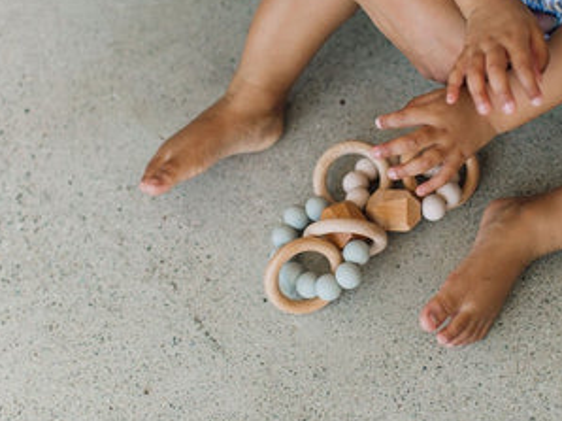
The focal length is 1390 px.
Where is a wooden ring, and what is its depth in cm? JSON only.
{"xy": [466, 185], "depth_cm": 103.9}
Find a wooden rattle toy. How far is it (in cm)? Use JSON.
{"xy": [349, 227], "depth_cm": 99.6}
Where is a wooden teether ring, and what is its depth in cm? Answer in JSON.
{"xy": [351, 229], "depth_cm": 99.6}
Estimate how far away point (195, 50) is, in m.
1.134
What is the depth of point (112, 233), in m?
1.057
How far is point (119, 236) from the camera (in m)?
1.056
